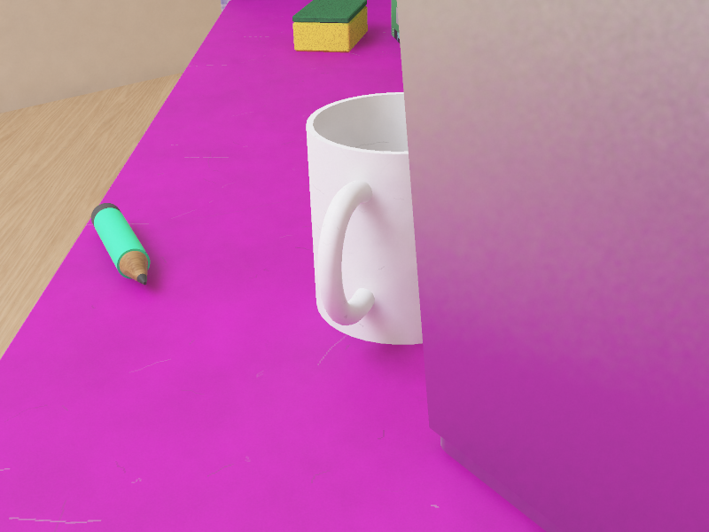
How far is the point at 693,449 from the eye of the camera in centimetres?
22.5

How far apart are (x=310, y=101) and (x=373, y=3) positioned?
395 millimetres

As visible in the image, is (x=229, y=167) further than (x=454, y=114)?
Yes

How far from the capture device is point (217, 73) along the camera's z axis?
822 millimetres

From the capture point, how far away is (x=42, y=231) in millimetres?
2572

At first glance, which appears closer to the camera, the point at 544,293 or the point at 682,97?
the point at 682,97

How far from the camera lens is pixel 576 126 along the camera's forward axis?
0.709 feet

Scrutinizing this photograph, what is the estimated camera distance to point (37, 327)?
1.406ft

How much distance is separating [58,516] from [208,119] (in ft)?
1.444

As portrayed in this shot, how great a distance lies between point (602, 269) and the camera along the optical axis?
0.228 m

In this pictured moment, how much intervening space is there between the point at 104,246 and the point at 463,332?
281mm

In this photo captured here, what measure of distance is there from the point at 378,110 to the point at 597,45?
242 millimetres

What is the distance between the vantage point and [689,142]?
191 mm

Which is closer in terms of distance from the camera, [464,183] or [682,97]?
[682,97]

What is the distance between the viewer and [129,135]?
3302 millimetres

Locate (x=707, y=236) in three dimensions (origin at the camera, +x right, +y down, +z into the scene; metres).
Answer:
(0.078, -0.007, 0.196)

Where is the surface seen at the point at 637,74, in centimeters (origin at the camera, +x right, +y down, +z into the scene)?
(6.3, -4.2, 19.5)
